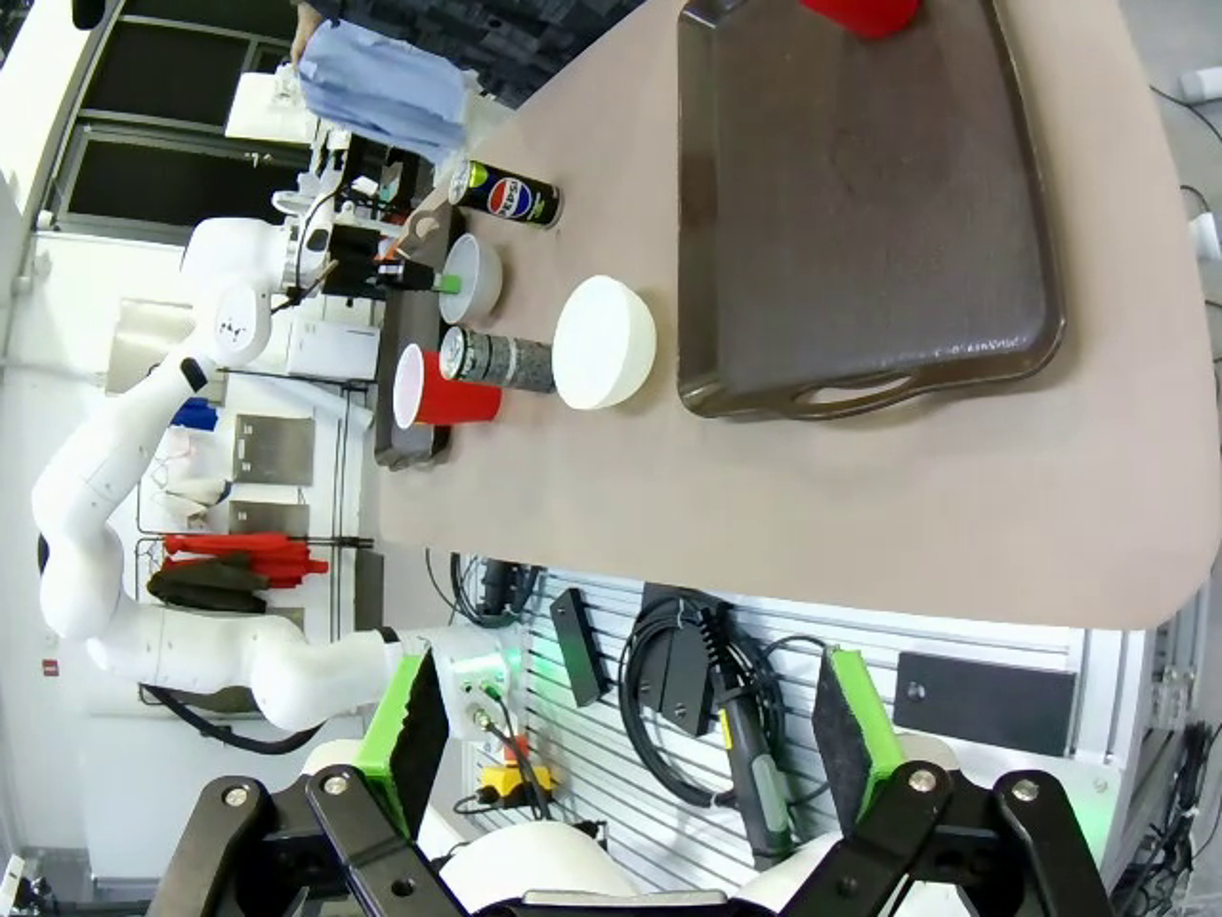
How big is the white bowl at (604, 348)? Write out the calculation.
Physical size ≈ 10.3 cm
Edges: (592, 407), (617, 282)
Size in the image = sqrt((617 - 592)^2 + (407 - 282)^2) = 127 px
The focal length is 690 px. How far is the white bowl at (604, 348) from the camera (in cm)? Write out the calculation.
Depth = focal length * physical size / size in the image = 690 * 10.3 / 127 = 56.0 cm
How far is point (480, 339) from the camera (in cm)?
64.0
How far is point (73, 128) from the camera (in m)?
2.650
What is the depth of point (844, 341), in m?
0.416
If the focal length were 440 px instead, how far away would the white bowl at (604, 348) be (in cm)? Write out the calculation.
Depth = focal length * physical size / size in the image = 440 * 10.3 / 127 = 35.7 cm
